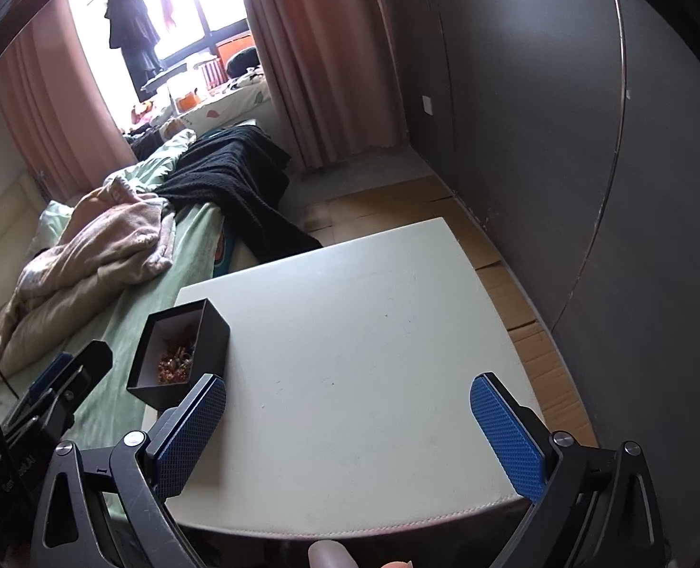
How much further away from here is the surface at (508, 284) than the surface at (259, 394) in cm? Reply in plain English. 54.1 cm.
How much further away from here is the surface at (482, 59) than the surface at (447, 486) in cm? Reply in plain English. 39.7 cm.
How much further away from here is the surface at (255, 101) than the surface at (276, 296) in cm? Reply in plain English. 99.4 cm.
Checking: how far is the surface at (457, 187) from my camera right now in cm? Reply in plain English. Estimated at 114.6 cm.
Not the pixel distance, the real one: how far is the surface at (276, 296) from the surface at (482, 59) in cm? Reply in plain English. Around 82.2 cm.
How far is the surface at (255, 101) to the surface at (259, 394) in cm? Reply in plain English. 165.0 cm or so.
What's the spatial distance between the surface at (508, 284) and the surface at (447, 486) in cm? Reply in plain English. Just about 78.1 cm.
